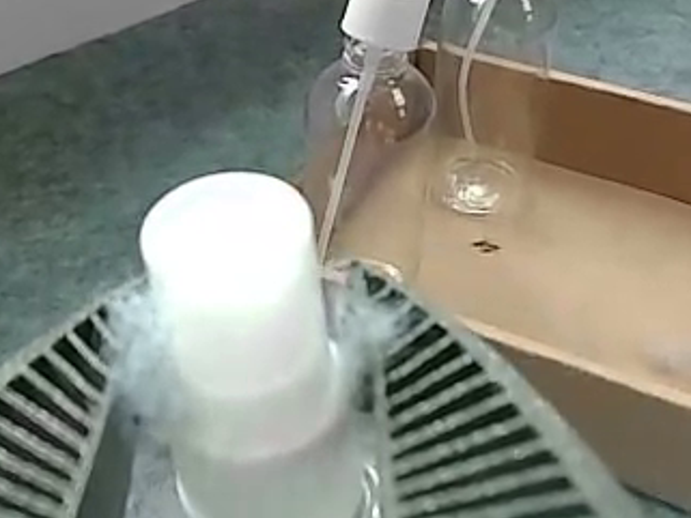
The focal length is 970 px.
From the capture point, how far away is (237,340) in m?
0.108

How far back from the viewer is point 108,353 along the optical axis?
0.115 m

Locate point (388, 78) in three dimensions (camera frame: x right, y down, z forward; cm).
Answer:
(1.3, -5.5, 29.5)

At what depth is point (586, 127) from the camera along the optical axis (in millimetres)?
412

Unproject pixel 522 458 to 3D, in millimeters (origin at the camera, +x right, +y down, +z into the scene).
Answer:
(16, 18, 96)

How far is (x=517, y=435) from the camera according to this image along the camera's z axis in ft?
0.322

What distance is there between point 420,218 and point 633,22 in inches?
9.11

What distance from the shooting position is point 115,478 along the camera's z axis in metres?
0.110

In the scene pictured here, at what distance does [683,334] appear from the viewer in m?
0.359

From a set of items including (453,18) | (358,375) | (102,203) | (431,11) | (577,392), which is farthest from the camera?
(431,11)

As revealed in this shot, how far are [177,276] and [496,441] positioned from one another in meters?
0.037

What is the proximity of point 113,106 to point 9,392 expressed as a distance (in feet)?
1.179

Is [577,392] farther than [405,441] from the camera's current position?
Yes

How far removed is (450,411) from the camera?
10.2cm

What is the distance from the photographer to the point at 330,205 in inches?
12.60

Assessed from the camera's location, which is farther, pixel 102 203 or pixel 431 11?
pixel 431 11

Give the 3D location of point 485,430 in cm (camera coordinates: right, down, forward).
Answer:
(1.3, 1.6, 9.9)

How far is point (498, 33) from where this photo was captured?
0.352m

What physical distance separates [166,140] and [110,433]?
1.100ft

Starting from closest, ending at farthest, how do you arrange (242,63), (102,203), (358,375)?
(358,375)
(102,203)
(242,63)

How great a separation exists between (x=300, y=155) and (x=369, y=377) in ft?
1.056

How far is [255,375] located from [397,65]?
19.7 cm
